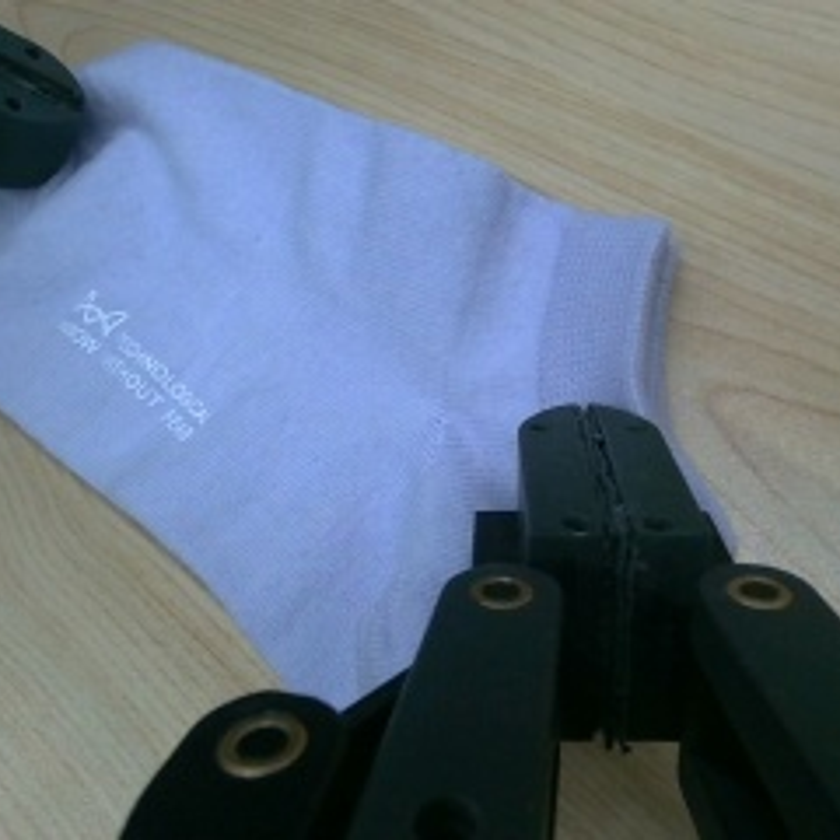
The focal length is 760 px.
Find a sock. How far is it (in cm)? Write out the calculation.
Location: (281, 369)
Opposite edges: (158, 539), (502, 175)
Span in pixels = √((502 − 158)² + (539 − 175)²) = 501 px
Real span ≈ 9.0 cm
Depth = focal length × real span / span in pixels = 760 × 9.0 / 501 = 13.7 cm
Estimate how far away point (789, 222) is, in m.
0.133
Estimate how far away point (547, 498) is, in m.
0.084
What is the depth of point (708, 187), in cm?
14.0
